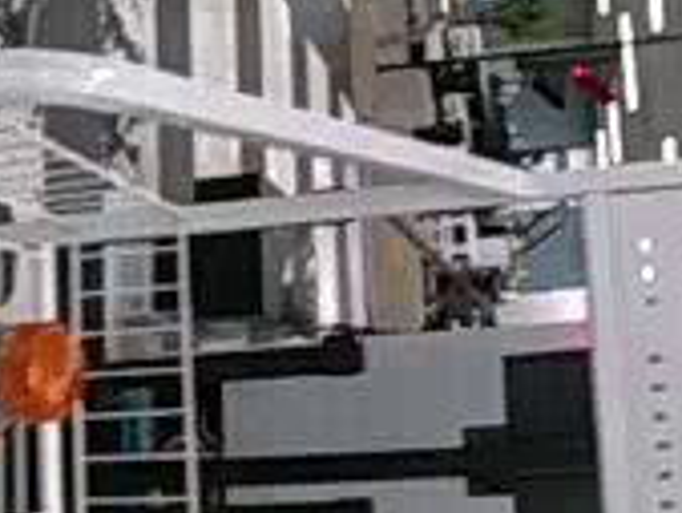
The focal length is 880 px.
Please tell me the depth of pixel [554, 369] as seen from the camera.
roughly 145 cm

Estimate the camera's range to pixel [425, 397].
roughly 208 cm

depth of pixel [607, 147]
roughly 830 cm

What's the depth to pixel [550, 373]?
roughly 145 cm

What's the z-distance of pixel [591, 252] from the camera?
roughly 50 cm

